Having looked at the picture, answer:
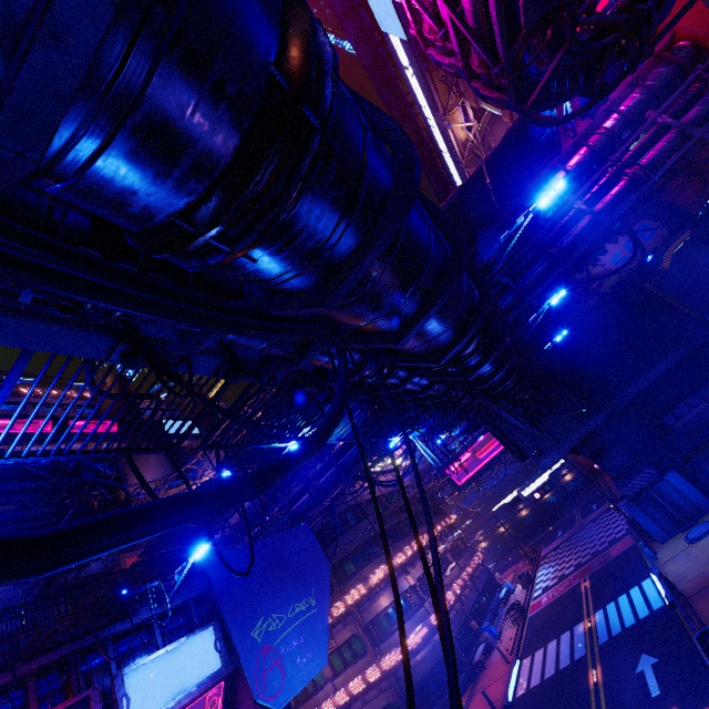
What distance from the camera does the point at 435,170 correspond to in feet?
174

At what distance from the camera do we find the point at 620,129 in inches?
711

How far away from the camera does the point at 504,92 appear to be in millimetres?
11547

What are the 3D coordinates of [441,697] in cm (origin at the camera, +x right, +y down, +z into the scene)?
(606, 2388, 2469)

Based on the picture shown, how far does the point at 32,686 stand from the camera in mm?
9750

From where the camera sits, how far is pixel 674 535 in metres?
22.6

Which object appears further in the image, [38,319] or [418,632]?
[418,632]

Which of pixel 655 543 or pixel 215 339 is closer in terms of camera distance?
pixel 215 339

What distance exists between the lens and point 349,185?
2.47 metres

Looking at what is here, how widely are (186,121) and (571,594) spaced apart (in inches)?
1426

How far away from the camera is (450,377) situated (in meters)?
7.28

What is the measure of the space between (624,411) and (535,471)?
43064mm

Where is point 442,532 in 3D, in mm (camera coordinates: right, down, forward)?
(9596, 19373, 38625)

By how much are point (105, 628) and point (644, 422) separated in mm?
32855

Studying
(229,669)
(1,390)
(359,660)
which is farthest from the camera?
(359,660)

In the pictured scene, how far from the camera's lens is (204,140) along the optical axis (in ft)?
5.61

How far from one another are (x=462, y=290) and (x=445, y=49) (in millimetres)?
12790

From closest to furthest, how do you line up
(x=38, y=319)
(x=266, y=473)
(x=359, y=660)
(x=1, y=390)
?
(x=266, y=473) < (x=38, y=319) < (x=1, y=390) < (x=359, y=660)

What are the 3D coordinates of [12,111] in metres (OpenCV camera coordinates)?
(-1.15, -0.82, 1.20)

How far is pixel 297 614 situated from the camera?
16531 millimetres

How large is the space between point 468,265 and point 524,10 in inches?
356

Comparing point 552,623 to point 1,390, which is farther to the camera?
point 552,623

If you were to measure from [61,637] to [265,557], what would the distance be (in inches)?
329
